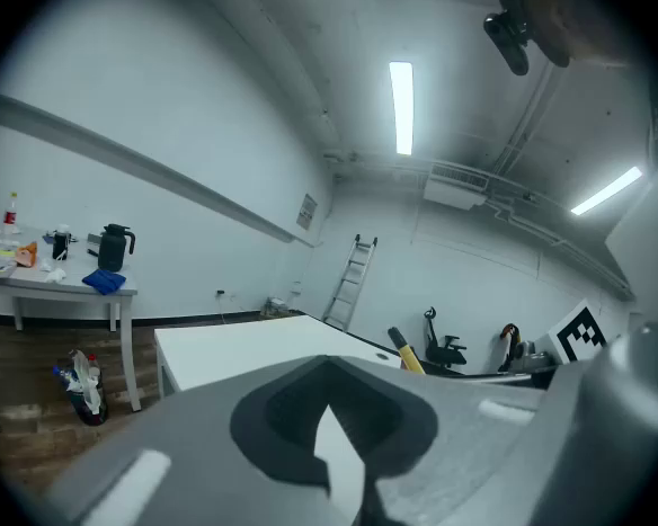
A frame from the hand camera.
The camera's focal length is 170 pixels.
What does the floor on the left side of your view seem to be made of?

Wood or wood-look planks

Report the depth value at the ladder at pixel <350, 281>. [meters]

2.96 metres

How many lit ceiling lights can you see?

Two

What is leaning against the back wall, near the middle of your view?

A ladder

